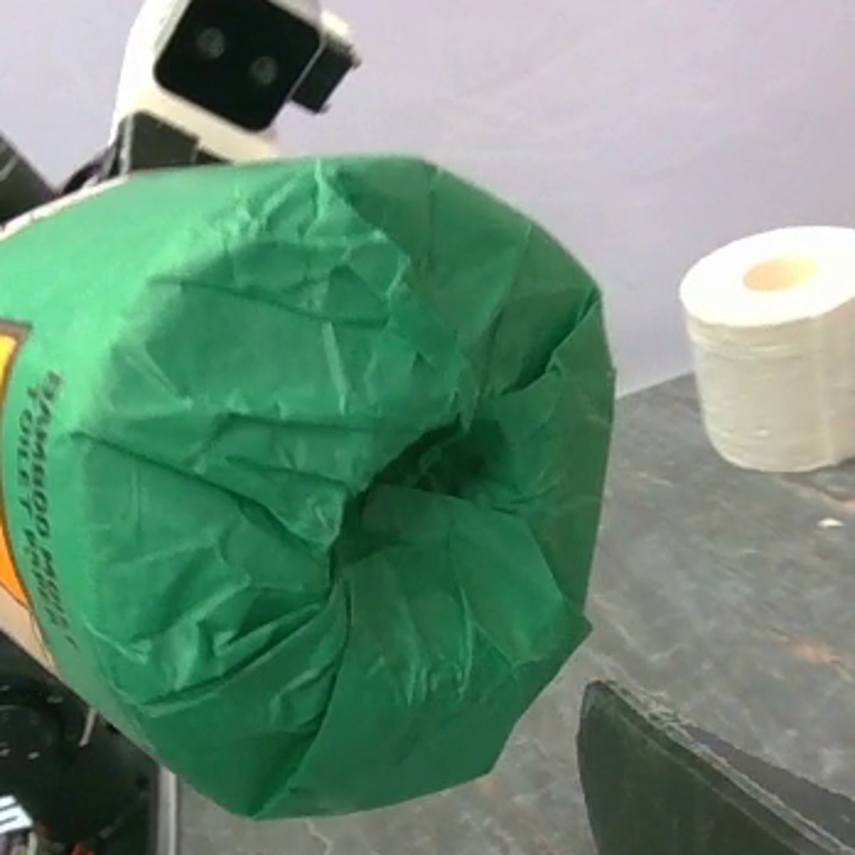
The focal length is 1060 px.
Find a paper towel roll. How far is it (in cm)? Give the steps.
Position in the image: (784, 293)
Edges: (782, 230), (787, 470)
Apparent size = sqrt((787 - 782)**2 + (470 - 230)**2) = 240 px
True size ~ 13.6 cm
Distance = focal length * true size / apparent size = 1060 * 13.6 / 240 = 60.1 cm
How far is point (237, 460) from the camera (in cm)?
14.1
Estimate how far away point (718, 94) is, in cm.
68.3
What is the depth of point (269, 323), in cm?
14.0
